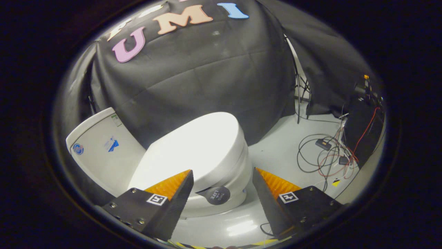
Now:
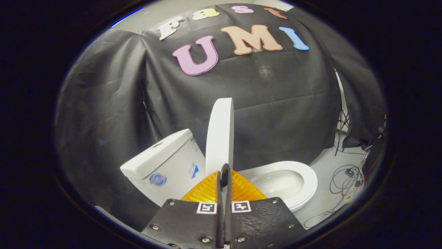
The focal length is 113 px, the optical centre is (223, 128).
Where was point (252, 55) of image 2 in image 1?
[177, 31]
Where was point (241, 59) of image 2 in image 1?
[166, 37]
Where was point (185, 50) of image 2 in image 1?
[121, 43]
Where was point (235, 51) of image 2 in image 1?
[159, 32]
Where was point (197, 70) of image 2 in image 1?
[128, 56]
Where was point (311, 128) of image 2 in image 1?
[253, 90]
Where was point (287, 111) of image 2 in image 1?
[215, 75]
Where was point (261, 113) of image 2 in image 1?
[184, 81]
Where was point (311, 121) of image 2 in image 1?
[251, 83]
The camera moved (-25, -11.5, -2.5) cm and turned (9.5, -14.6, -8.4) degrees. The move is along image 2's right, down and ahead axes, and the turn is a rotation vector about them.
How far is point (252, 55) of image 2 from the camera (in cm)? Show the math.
Same point in image 1: (177, 31)
Lens distortion: too large to triangulate
Estimated depth ≈ 53.4 cm
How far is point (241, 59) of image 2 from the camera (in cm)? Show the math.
Same point in image 1: (166, 37)
Lens distortion: too large to triangulate
Estimated depth ≈ 55.2 cm
